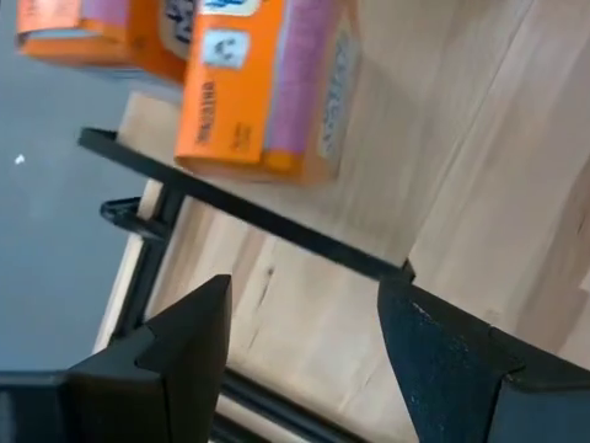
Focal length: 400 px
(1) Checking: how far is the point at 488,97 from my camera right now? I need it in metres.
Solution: 0.349 metres
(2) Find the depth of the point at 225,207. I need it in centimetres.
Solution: 21.7 centimetres
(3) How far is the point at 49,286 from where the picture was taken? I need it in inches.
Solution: 58.6 inches
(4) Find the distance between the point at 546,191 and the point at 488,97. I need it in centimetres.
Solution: 9.4 centimetres
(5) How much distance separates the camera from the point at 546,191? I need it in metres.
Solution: 0.348 metres
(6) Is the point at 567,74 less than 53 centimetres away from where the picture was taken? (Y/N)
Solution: Y
